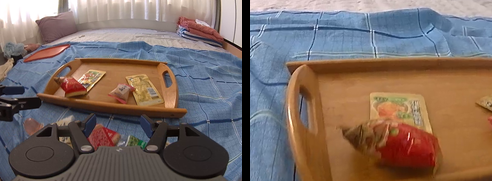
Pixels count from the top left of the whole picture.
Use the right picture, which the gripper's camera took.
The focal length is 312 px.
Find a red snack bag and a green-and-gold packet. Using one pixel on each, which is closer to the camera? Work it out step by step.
Red snack bag: at (406, 147), depth ≈ 24.3 cm
Green-and-gold packet: at (401, 109), depth ≈ 35.0 cm
Comparison: 24.3 < 35.0
Closer: red snack bag
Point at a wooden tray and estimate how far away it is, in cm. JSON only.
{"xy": [468, 86], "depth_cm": 42.5}
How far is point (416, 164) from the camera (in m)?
0.244
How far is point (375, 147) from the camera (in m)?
0.245
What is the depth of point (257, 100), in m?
0.321
